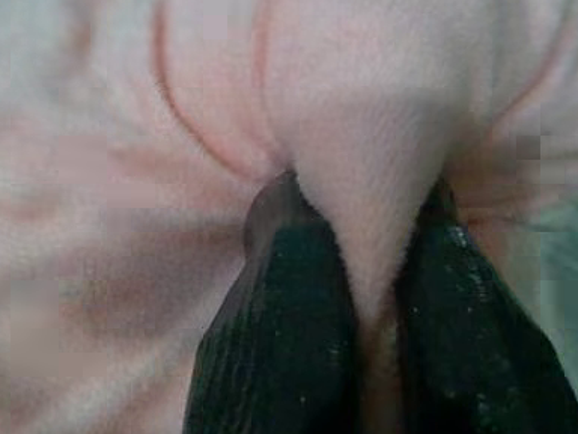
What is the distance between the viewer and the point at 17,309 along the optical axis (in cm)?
8.9

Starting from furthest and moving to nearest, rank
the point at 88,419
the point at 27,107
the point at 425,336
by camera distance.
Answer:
the point at 27,107
the point at 88,419
the point at 425,336

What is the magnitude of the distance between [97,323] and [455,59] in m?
0.063

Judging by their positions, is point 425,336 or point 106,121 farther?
point 106,121

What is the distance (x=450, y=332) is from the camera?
6.3 cm

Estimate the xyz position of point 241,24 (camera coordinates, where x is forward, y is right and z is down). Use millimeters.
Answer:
(97, -8, -31)

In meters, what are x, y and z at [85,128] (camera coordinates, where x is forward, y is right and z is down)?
(0.104, -0.035, -0.015)

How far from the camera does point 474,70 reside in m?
0.090

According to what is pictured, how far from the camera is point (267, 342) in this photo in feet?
0.202

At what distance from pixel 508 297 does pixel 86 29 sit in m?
0.091

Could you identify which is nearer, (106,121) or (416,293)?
(416,293)

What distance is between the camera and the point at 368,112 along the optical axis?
0.073 meters

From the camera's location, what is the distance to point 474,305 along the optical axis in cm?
6.5

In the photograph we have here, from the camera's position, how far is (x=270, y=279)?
66 mm

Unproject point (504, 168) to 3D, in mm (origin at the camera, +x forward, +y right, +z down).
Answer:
(112, 40, -9)

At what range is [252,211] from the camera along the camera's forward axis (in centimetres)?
8.7

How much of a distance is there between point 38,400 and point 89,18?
2.77 inches

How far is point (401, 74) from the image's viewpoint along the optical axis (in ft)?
0.248

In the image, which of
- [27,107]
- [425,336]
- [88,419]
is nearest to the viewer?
[425,336]

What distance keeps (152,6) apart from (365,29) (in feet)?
0.165

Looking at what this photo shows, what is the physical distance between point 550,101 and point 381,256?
0.203 ft

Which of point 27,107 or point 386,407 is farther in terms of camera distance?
point 27,107
